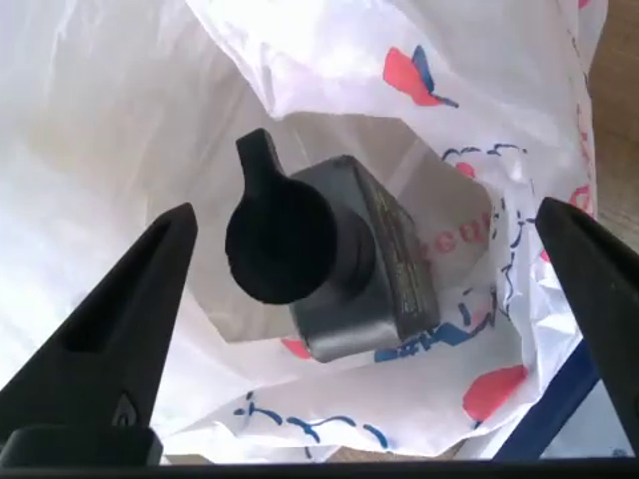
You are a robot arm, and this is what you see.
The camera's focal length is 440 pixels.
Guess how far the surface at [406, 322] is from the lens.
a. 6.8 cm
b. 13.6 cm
b
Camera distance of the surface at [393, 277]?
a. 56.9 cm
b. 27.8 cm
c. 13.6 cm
c
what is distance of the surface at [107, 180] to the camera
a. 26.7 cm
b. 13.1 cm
a
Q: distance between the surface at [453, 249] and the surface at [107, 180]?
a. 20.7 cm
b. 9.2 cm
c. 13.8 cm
a
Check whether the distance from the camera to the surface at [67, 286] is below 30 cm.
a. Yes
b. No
a
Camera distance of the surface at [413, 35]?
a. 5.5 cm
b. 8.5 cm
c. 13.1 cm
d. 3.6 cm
c
